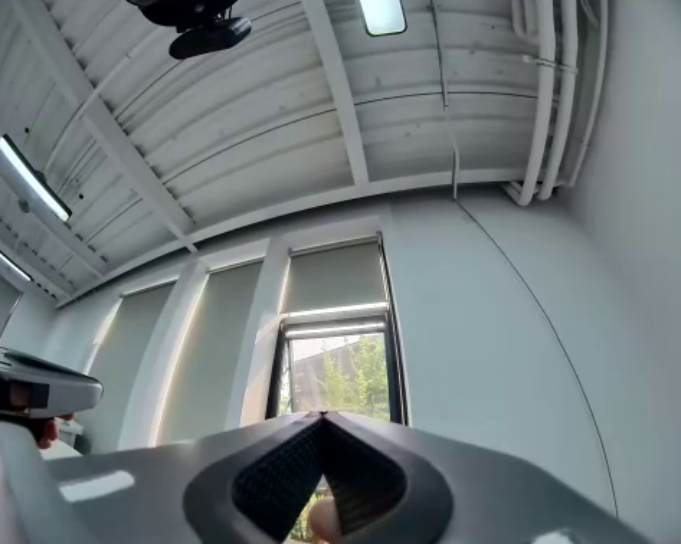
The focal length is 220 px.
Question: I need to know: is the surface at (264, 359) nearer the camera than the surface at (118, 291) is?
Answer: Yep.

Question: camera to the surface at (385, 390) distance pls
Tell me briefly.
Answer: Close to 1.21 meters.

Question: Between the surface at (504, 423) and the surface at (385, 323), which is at greater depth? Tell me briefly.
Answer: Looks like the surface at (385, 323).

Question: What distance is there between the surface at (385, 323) and the surface at (176, 134)? Tell me briefly.
Answer: Close to 2.06 meters.

Question: So how far away from us is the surface at (176, 134) in this picture? Tell me briefly.
Answer: Around 1.32 meters.

